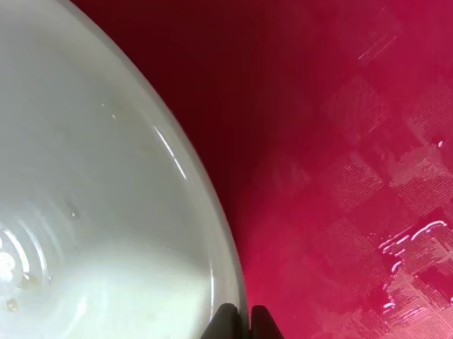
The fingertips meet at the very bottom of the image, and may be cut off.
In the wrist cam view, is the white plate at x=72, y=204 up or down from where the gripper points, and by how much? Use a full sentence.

Looking through the wrist camera, the vertical separation between the gripper's forward line and the white plate at x=72, y=204 is 0.023 metres up.

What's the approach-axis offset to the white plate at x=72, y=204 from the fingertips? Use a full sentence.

Depth-wise, along the approach, the white plate at x=72, y=204 lies in front of the fingers by 0.020 metres.

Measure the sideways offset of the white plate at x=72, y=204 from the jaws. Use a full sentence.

The horizontal offset in the image from the tool tip to the white plate at x=72, y=204 is 0.046 metres left.

